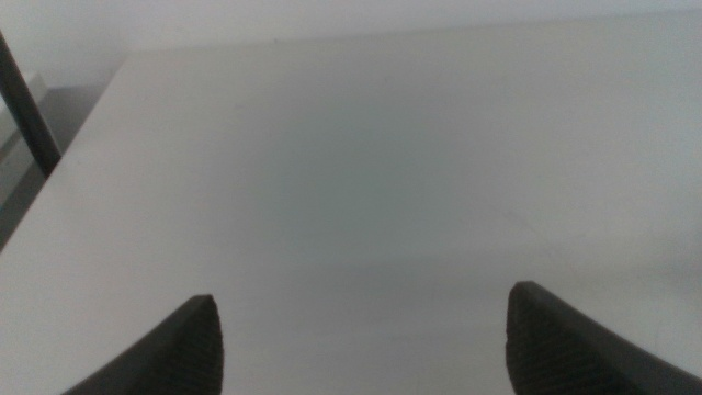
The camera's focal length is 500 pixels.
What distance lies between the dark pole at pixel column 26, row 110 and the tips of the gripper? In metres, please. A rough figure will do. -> 0.40 m
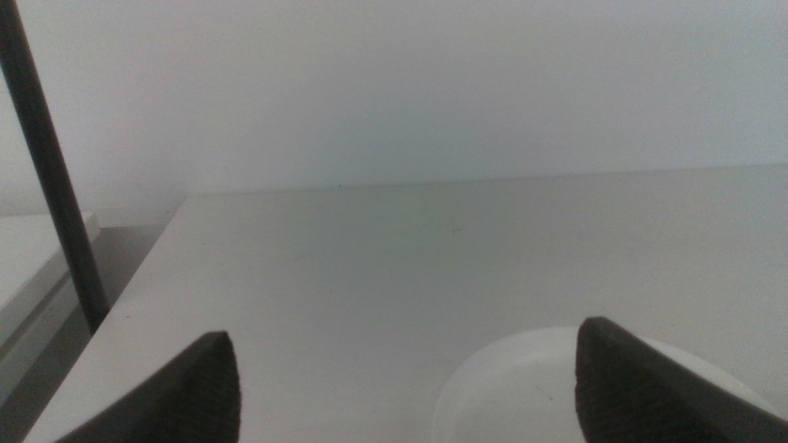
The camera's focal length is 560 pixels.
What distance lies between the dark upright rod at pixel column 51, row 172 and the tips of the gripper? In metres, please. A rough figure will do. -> 0.37 m
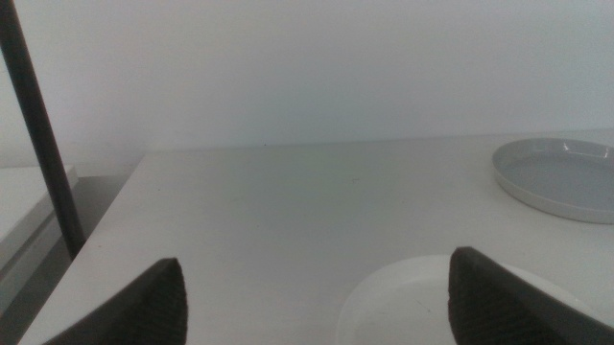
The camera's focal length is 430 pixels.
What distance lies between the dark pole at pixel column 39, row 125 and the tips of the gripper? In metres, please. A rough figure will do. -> 0.37 m
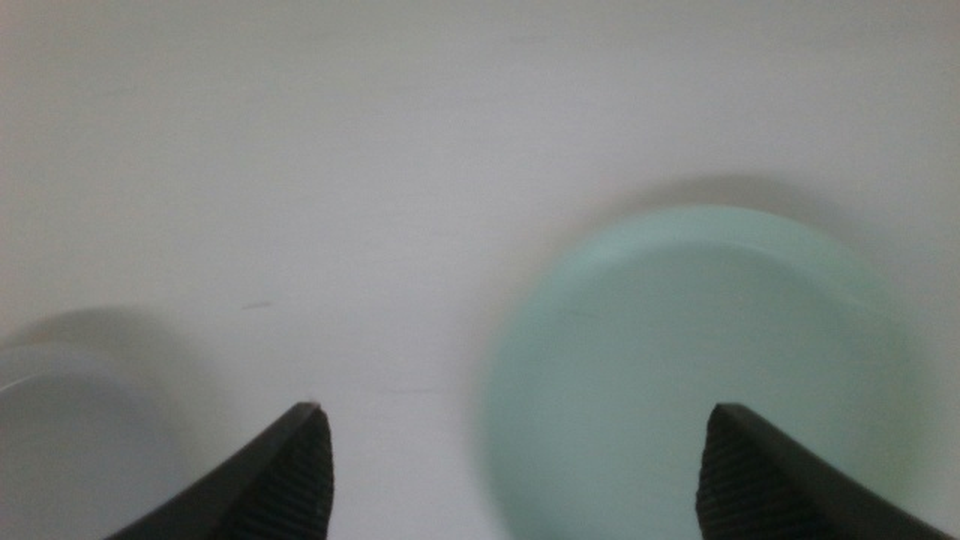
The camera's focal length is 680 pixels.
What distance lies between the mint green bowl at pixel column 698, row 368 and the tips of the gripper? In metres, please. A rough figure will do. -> 0.20 m
